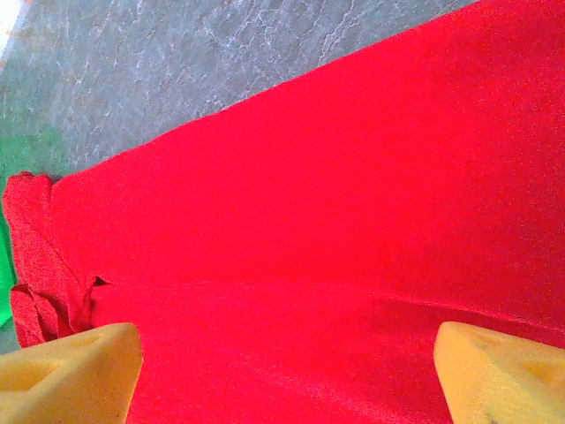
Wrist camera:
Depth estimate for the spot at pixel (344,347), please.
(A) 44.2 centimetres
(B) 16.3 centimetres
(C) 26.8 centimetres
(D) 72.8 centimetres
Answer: B
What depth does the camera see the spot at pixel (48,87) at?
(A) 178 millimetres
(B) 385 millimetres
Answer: B
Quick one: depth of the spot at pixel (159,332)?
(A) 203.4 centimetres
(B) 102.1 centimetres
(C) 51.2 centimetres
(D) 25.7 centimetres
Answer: D
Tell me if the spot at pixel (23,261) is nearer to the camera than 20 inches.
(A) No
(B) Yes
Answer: B
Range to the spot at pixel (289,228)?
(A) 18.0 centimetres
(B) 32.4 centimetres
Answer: A
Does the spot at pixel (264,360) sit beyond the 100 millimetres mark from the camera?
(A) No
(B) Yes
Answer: B
